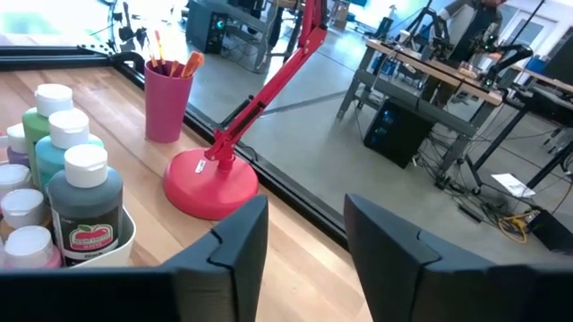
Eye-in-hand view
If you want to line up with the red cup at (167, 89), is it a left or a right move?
Left.
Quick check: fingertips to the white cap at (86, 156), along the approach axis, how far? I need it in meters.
Around 0.103 m.
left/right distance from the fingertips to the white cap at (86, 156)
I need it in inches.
6.2 in left.
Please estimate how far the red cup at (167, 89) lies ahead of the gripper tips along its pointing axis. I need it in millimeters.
Around 379 mm.
